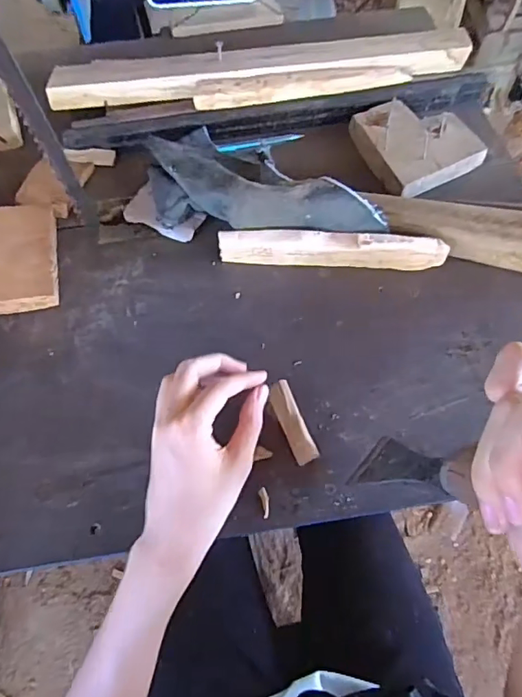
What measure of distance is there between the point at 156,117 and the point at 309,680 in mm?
619

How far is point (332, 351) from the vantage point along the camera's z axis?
1.431 feet

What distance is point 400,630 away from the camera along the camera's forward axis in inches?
21.37

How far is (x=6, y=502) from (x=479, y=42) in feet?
4.93

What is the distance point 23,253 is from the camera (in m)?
0.46

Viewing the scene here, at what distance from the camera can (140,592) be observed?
319mm

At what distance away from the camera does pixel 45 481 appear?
385mm

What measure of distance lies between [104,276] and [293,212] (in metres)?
0.19

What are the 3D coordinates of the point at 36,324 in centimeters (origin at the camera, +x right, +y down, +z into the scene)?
(-20.7, -2.2, 45.2)

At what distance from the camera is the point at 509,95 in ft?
4.51

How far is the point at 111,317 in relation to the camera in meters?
0.45

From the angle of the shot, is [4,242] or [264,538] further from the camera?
[264,538]

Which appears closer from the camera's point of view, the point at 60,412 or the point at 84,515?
the point at 84,515

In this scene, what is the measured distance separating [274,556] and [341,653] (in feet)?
1.68

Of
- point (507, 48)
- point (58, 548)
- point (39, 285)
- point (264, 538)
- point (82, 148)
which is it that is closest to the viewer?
point (58, 548)

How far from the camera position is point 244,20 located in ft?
2.23

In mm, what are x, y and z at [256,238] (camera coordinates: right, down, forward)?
(-4, -101, 452)

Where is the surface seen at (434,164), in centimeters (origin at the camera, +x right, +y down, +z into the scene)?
(17.9, -19.0, 50.7)

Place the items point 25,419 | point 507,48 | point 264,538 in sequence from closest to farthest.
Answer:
point 25,419 → point 264,538 → point 507,48

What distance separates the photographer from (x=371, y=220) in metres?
0.44

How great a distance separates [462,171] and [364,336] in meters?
0.23

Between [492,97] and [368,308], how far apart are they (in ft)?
4.17

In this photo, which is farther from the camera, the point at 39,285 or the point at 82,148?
the point at 82,148
